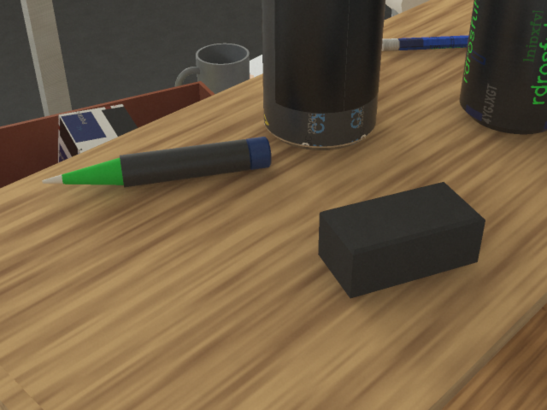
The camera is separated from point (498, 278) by 32.6 cm.
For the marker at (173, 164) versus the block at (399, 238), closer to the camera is the block.
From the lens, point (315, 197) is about 37.9 cm away.
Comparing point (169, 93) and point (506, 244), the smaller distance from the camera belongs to point (506, 244).
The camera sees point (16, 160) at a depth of 82.7 cm.
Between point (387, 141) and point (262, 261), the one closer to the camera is point (262, 261).
